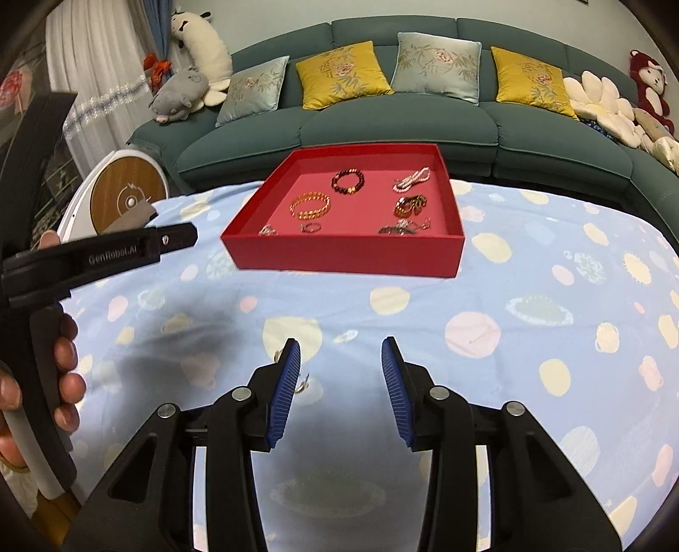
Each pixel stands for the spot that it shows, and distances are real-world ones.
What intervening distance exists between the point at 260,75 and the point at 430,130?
99.4 centimetres

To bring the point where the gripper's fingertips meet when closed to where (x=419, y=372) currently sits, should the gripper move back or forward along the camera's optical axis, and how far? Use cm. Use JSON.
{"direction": "back", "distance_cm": 3.8}

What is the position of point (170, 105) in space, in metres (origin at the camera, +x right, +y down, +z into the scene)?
(-0.847, -0.849, 0.896)

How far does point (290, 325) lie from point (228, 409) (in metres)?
0.157

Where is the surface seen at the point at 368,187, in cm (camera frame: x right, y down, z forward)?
(4.3, -13.1, 37.4)

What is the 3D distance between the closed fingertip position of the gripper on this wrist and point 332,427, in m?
0.075

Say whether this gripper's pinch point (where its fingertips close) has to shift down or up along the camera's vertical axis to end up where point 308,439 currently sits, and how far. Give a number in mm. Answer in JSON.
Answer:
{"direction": "down", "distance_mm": 77}

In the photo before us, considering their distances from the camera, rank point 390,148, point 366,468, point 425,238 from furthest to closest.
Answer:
point 390,148 > point 425,238 > point 366,468

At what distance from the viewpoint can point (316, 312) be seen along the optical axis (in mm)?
231

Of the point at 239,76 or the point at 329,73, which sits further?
the point at 239,76

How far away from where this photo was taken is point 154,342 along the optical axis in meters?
0.232

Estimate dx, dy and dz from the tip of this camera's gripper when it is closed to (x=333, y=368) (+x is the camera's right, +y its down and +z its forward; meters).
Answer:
(-0.006, 0.035, 0.061)

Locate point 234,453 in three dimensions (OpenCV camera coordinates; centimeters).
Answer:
(-2.7, 4.5, 5.1)

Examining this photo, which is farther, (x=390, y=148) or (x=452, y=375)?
(x=390, y=148)

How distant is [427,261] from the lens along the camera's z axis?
0.729 ft

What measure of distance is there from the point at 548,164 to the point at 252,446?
3.368 ft

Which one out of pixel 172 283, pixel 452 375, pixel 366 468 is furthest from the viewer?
pixel 172 283

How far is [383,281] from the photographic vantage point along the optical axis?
24.3 centimetres

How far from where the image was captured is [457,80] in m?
0.822

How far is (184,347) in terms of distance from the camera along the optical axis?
0.731ft

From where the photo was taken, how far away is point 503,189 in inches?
12.70

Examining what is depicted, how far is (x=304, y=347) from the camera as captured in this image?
0.207 meters

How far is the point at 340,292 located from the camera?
9.52 inches

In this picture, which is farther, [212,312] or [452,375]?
[212,312]

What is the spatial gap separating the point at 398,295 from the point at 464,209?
16.4 centimetres

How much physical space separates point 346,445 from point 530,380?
0.474 feet

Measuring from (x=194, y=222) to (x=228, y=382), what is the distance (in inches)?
12.25
